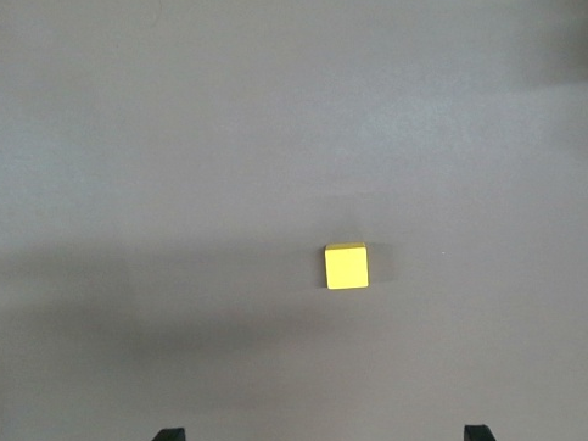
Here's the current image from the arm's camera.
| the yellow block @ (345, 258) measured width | 4.8 cm. |
